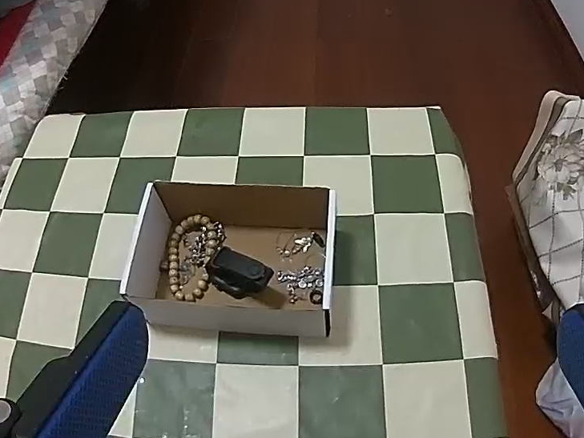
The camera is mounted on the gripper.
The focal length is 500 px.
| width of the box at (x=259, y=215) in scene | 13.7 cm |
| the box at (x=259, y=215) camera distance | 49.1 cm |
